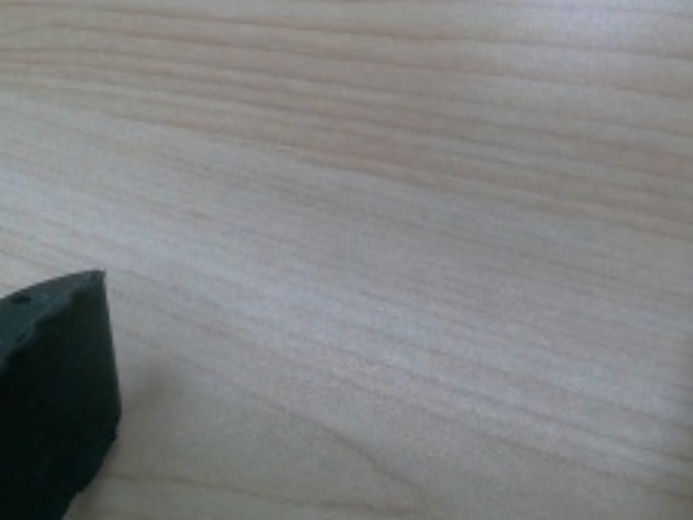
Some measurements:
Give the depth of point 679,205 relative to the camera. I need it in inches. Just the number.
4.3
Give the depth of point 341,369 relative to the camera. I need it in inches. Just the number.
4.0
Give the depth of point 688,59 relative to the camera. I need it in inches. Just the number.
4.9
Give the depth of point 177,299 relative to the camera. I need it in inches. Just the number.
4.2
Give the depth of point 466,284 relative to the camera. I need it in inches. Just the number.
4.2
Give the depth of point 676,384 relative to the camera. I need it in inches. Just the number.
3.8
